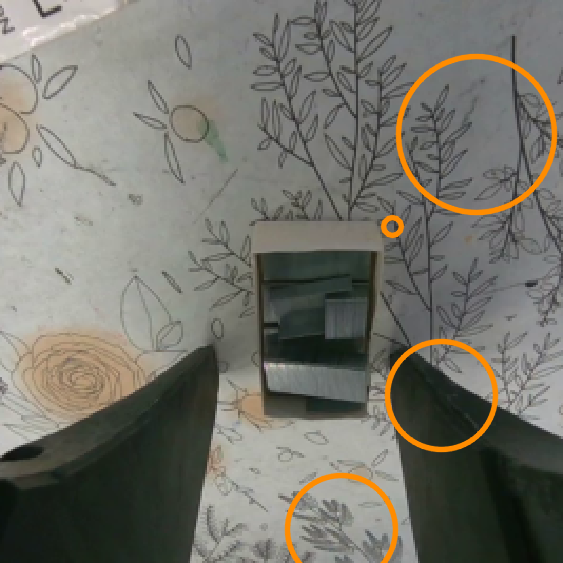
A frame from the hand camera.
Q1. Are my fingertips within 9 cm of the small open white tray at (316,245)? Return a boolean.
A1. true

